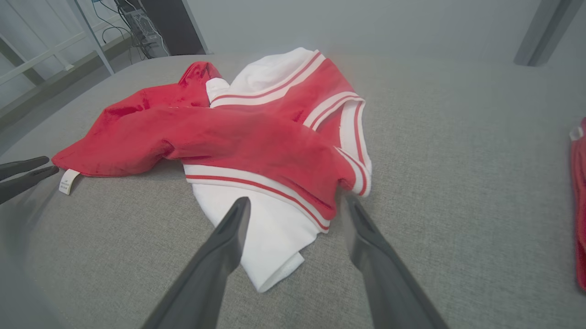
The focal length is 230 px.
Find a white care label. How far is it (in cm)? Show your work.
Pixel: (70, 175)
Edge pixels: (62, 192), (73, 170)
Span in pixels = √((73 − 62)² + (192 − 170)²) = 25 px
Actual span ≈ 3.0 cm
Depth = focal length × actual span / span in pixels = 230 × 3.0 / 25 = 27.6 cm
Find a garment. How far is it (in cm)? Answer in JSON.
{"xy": [273, 151], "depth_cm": 17.2}
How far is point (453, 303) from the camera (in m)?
0.131
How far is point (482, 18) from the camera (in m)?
0.468
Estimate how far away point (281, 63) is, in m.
0.288
